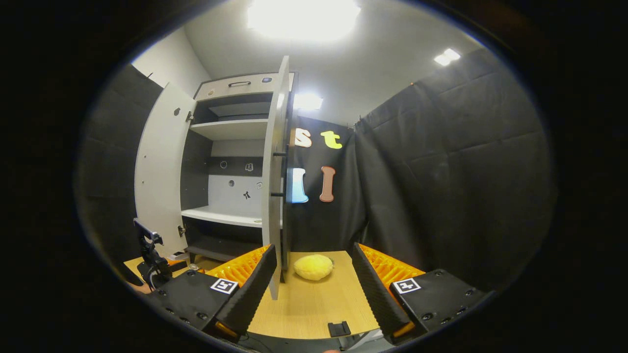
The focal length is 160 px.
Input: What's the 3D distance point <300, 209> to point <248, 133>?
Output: About 30.3 inches.
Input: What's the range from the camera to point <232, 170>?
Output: About 32.1 inches.
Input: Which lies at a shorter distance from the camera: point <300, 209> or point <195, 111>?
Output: Point <195, 111>.
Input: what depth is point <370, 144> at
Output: About 53.9 inches.
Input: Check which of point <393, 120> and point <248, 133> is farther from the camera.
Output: Point <393, 120>.
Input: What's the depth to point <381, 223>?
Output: About 41.9 inches.
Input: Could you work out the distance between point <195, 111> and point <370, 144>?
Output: About 55.1 inches.
